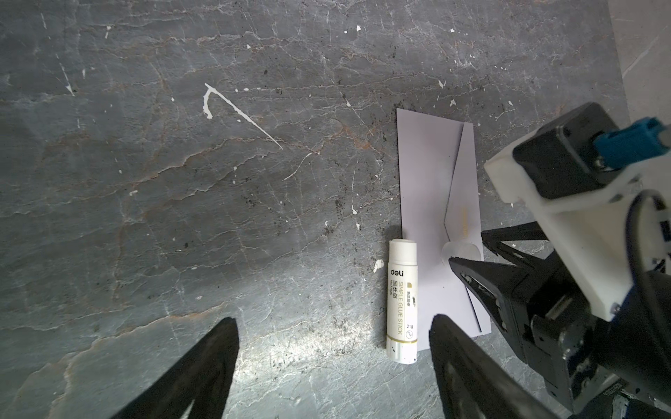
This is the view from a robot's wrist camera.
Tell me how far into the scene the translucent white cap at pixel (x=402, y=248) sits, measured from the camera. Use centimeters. 20cm
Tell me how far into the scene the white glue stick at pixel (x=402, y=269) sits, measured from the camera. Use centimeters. 20cm
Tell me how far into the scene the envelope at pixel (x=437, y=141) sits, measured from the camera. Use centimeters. 25cm
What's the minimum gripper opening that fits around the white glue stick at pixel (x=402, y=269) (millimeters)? 24mm
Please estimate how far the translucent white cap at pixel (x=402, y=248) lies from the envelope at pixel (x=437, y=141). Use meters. 0.12m
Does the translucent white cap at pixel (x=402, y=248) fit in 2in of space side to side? yes
